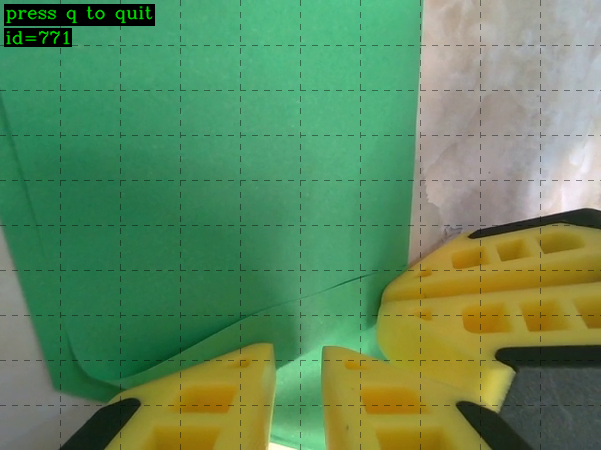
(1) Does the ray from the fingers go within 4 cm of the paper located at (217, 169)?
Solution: No
